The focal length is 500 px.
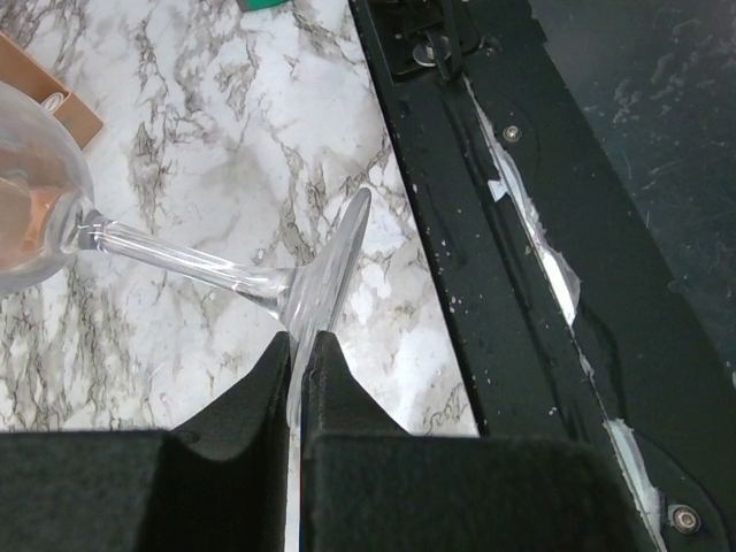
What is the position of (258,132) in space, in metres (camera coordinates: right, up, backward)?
(-0.091, 0.117, -0.402)

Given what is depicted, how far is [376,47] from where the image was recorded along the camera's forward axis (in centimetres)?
41.1

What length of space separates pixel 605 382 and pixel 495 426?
0.207 ft

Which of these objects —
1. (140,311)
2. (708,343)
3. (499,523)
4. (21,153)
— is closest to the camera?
(499,523)

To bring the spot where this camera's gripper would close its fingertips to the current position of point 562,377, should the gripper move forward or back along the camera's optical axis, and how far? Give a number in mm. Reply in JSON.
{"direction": "forward", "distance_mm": 135}

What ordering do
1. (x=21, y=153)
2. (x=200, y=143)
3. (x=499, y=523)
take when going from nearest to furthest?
(x=499, y=523) < (x=21, y=153) < (x=200, y=143)

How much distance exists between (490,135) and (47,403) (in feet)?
1.213

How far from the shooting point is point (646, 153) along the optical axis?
325 millimetres

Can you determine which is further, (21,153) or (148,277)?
(148,277)

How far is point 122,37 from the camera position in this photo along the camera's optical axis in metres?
0.495

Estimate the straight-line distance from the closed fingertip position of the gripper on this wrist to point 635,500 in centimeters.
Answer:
20.4

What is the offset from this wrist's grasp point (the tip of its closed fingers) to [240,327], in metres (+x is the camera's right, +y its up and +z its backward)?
(-0.068, -0.014, -0.187)

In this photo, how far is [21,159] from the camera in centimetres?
13.2

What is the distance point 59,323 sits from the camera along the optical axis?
367 millimetres

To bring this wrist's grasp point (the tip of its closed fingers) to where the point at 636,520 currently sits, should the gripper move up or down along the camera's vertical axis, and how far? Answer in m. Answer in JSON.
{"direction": "down", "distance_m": 0.095}

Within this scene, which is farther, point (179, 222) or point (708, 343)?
point (179, 222)

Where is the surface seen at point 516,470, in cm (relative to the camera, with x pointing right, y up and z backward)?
(1.0, -1.3, -3.3)

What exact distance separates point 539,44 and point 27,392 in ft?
1.505

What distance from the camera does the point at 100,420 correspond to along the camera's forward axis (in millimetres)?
327

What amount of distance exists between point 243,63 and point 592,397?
1.255 ft

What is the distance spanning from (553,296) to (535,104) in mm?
142

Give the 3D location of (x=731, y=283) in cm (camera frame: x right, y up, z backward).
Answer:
(19.6, -0.4, -28.5)

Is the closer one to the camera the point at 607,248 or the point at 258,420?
the point at 258,420

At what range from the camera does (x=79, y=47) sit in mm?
505

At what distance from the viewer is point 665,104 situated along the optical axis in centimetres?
33.6

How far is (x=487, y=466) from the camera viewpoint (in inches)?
1.29

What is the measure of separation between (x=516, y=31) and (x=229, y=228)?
0.859 feet
